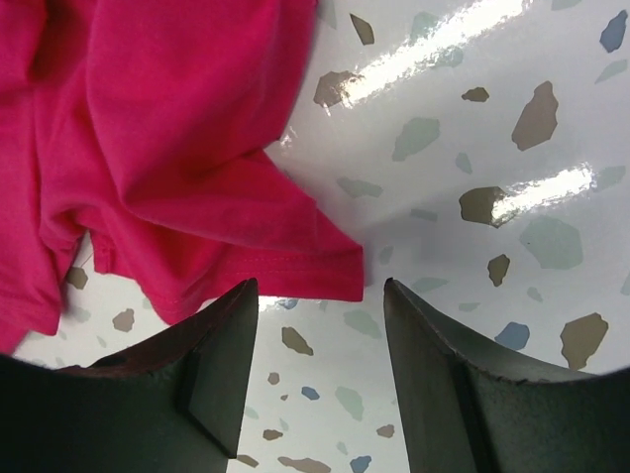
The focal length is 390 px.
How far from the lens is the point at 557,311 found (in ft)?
0.493

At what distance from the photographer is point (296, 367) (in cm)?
19.8

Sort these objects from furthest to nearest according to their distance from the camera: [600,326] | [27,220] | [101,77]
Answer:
[27,220], [600,326], [101,77]

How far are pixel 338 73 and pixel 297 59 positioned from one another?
0.016 metres

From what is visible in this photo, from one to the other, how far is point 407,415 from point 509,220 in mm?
83

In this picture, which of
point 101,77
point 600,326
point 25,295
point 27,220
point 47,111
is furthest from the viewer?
point 25,295

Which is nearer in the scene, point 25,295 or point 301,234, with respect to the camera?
point 301,234

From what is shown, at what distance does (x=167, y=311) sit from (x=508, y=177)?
154mm

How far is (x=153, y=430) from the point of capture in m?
0.060

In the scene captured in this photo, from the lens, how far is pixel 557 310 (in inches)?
5.91

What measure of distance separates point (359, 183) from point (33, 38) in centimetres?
14.1

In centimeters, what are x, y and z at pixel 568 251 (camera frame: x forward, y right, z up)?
(14.3, 9.5, -0.6)

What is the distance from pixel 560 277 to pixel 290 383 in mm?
135

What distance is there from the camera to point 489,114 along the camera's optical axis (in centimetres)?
13.7

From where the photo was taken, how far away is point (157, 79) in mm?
125

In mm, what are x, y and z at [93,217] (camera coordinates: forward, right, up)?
(183, -103, 9)

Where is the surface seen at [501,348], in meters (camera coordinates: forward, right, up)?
(0.082, 0.040, -0.024)

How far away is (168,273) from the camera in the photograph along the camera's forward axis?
0.163 meters

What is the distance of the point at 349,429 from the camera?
0.656 feet

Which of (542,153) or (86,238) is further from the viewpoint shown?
(86,238)

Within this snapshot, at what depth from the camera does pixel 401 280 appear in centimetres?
16.6

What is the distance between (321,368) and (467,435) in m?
0.137

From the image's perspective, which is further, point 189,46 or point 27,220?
point 27,220
